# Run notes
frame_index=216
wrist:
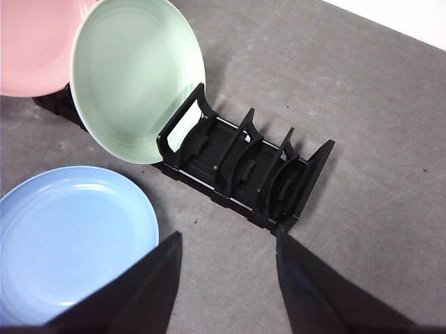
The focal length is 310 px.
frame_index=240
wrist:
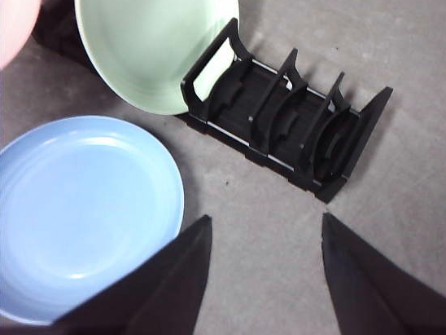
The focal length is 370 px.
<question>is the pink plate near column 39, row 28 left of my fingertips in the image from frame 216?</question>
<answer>Yes.</answer>
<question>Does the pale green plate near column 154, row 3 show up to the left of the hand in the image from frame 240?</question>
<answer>Yes.</answer>
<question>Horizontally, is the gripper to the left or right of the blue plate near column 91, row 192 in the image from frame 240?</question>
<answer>right</answer>
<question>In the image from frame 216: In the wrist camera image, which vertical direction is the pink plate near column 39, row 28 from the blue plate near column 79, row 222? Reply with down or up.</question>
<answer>up</answer>
